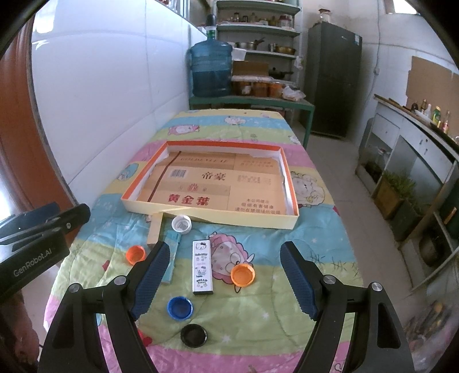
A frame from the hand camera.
The white Hello Kitty box at pixel (203, 267) measures 2.6 cm across.
Relative to the camera, the cartoon-print cloth at pixel (315, 224) sits at a depth of 27.6 cm.
Measured from the camera, the closer of the black cap at pixel (194, 335) and the small orange cap at pixel (135, 254) is the black cap.
